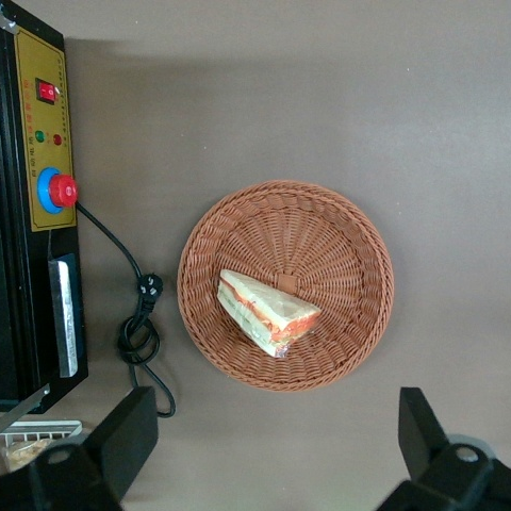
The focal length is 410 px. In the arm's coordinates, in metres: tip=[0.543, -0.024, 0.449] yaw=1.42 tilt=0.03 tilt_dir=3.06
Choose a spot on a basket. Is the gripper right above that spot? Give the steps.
Basket: pixel (336, 229)
Going straight down, the gripper lands at: (303, 258)
Offset right in the image ≈ 0.049 m
Offset up in the image ≈ 0.039 m
Image right, in the arm's axes = (cos(yaw), sin(yaw)) = (cos(1.42), sin(1.42)) = (0.150, 0.989)
Image up, in the arm's axes = (-sin(yaw), cos(yaw)) = (-0.989, 0.150)
Move = offset right · image right + offset up · image up = 0.049 · (0.150, 0.989) + 0.039 · (-0.989, 0.150) = (-0.031, 0.054) m
Goal = tip + move = (0.543, -0.024) + (-0.031, 0.054) = (0.512, 0.030) m
Length of the move = √((-0.031)² + 0.054²) = 0.062 m
Lined up (within 0.02 m)? 0.062 ≥ 0.02, so no
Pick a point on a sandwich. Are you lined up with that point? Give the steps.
Sandwich: pixel (266, 313)
Going straight down, the gripper lands at: (303, 258)
Offset right in the image ≈ -0.044 m
Offset up in the image ≈ -0.057 m
Image right, in the arm's axes = (cos(yaw), sin(yaw)) = (cos(1.42), sin(1.42)) = (0.150, 0.989)
Image up, in the arm's axes = (-sin(yaw), cos(yaw)) = (-0.989, 0.150)
Move = offset right · image right + offset up · image up = -0.044 · (0.150, 0.989) + (-0.057) · (-0.989, 0.150) = (0.050, -0.052) m
Goal = tip + move = (0.543, -0.024) + (0.050, -0.052) = (0.593, -0.076) m
Length of the move = √(0.050² + (-0.052)²) = 0.072 m
Lined up (within 0.02 m)? 0.072 ≥ 0.02, so no
